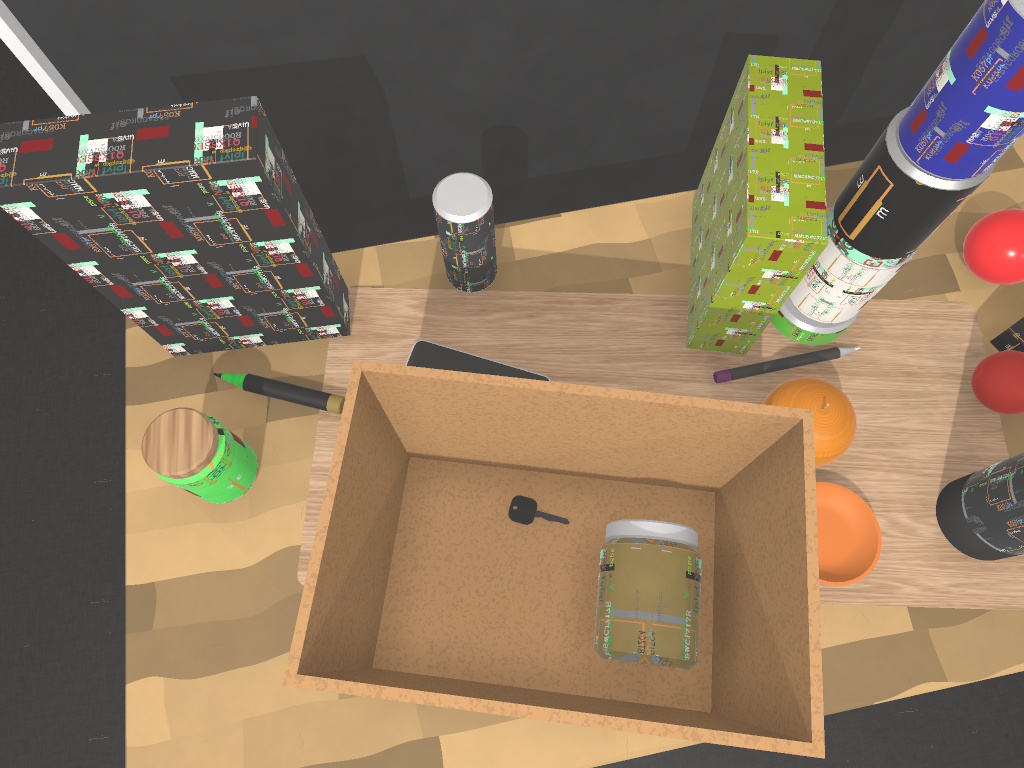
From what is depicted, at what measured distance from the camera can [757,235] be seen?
51.7 cm

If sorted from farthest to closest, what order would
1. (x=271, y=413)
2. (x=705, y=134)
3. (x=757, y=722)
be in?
(x=705, y=134) > (x=271, y=413) > (x=757, y=722)

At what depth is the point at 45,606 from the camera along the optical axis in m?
1.457

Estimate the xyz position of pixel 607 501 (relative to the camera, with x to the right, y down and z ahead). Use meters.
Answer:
(0.088, 0.108, 0.650)

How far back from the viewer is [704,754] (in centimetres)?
134.6

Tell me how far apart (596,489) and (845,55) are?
0.678 m

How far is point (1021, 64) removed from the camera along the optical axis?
38.2 cm

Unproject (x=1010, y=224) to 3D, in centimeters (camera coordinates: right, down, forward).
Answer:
(47.9, -15.3, 67.8)

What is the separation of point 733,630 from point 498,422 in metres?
0.245

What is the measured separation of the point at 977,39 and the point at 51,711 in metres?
1.744

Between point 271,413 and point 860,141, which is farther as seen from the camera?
point 860,141

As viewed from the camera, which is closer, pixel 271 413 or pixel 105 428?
pixel 271 413

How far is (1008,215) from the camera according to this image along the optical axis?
0.685m

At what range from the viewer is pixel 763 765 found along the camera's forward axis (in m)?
1.338

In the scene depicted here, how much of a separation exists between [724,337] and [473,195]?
0.892ft

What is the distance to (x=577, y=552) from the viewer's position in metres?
0.633

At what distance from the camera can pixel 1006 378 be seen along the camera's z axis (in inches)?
25.12
